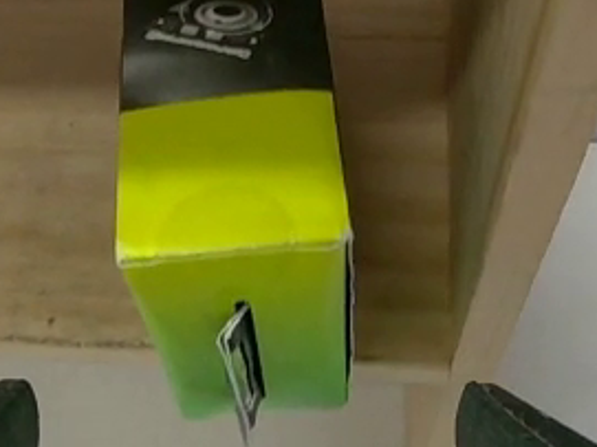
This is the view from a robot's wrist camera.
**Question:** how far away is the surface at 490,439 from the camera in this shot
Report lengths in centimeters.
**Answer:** ~12.5 centimeters

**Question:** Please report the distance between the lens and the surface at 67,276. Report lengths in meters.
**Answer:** ~0.308 meters

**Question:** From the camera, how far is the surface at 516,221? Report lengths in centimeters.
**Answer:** ~20.9 centimeters

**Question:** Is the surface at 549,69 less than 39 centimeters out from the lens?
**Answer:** yes

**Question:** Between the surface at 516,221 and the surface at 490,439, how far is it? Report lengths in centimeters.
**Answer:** ~9.3 centimeters

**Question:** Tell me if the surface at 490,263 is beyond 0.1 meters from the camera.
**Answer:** yes

